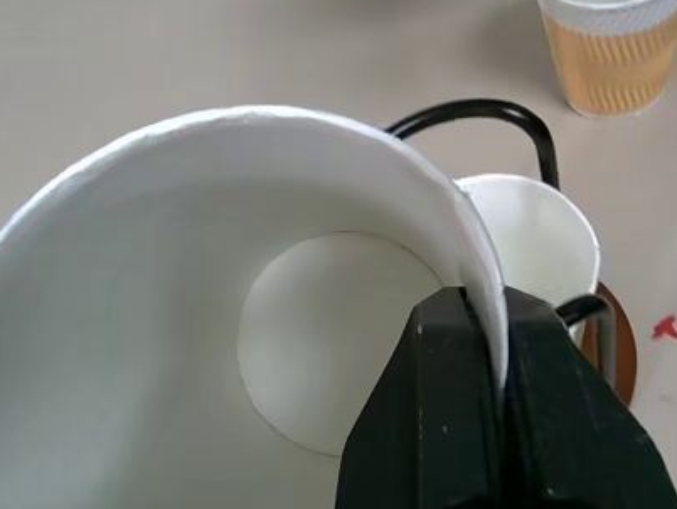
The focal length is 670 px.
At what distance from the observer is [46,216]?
0.08 m

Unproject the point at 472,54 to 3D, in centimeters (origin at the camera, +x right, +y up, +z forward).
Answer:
(7.8, 11.6, 38.0)

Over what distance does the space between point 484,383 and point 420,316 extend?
12 mm

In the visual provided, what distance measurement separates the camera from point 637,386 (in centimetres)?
27.0

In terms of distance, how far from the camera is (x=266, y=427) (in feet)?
0.48

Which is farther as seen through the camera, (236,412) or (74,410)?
(236,412)

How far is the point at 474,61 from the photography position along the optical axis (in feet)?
1.24

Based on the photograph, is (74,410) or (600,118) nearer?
(74,410)

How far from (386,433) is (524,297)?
1.02 inches

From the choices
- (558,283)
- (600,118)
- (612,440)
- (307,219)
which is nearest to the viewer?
(612,440)

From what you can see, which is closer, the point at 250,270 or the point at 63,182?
the point at 63,182

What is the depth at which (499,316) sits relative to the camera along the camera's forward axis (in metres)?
0.07

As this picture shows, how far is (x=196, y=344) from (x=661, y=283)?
0.753 feet

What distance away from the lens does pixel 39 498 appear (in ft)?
0.29

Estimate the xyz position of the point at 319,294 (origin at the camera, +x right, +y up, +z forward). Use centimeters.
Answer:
(-0.4, -0.8, 14.1)

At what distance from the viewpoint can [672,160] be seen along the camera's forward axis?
31.1 cm

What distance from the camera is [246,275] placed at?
0.14 m

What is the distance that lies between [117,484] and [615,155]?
29.2 centimetres

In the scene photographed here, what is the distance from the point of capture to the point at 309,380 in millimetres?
143

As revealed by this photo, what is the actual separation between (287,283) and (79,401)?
0.168ft

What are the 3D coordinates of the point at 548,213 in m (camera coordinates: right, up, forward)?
(0.070, 0.014, 0.215)

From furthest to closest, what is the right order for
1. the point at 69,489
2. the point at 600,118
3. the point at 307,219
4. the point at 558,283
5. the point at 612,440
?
the point at 600,118
the point at 558,283
the point at 307,219
the point at 69,489
the point at 612,440

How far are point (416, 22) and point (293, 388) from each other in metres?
0.32
